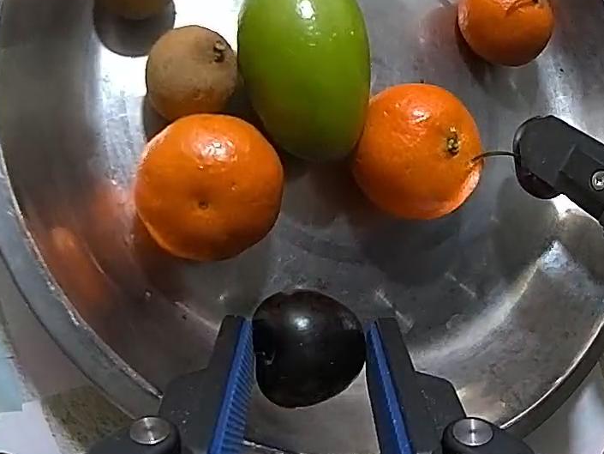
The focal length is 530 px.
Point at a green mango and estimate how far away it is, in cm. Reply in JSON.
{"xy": [304, 58], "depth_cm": 13.1}
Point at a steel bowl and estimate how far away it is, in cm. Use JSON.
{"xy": [13, 138], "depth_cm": 10.7}
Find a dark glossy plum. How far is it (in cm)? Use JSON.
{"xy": [308, 348], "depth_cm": 11.3}
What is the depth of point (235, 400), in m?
0.090
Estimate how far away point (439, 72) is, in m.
0.186
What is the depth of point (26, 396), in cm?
12.2
